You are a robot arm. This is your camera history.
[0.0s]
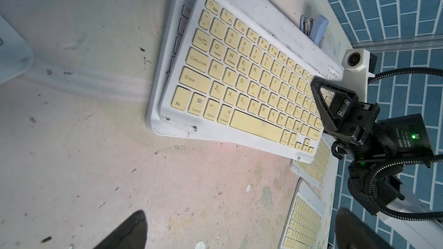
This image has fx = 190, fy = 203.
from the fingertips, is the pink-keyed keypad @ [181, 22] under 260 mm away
Yes

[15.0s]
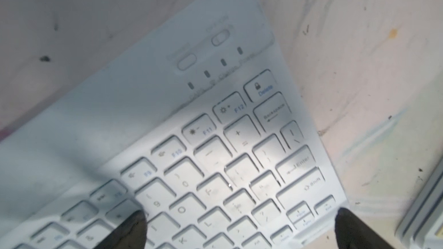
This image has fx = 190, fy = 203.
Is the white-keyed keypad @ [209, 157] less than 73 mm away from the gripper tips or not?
Yes

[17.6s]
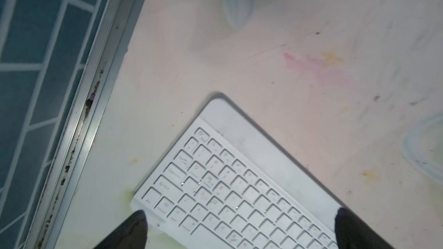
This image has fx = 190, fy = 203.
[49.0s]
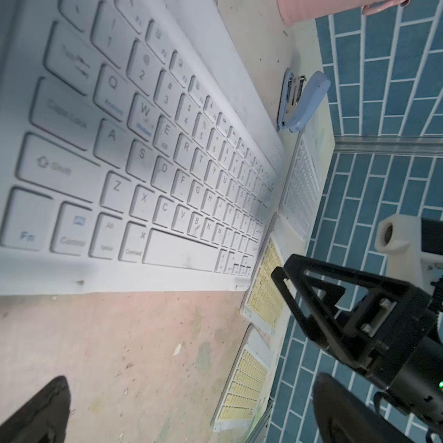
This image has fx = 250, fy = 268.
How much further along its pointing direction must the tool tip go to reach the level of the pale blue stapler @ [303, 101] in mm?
245

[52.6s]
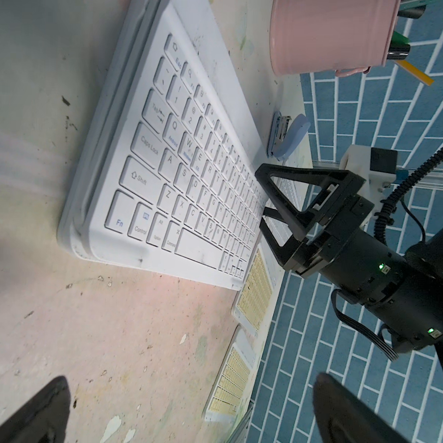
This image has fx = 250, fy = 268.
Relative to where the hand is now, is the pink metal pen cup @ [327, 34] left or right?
right

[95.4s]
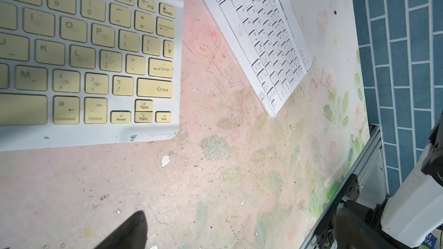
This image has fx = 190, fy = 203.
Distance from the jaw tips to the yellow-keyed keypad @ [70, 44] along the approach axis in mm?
78

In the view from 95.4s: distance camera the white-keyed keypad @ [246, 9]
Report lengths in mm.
264

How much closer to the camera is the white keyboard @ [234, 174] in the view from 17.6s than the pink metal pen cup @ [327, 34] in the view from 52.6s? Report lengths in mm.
46

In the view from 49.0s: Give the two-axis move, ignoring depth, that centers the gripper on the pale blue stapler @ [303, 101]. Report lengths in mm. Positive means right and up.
(+124, +88)

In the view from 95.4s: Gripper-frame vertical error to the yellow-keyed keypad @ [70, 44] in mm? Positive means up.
+61

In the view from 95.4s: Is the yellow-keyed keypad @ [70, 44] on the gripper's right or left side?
left

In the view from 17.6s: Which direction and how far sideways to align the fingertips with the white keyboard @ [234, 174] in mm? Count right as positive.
-7

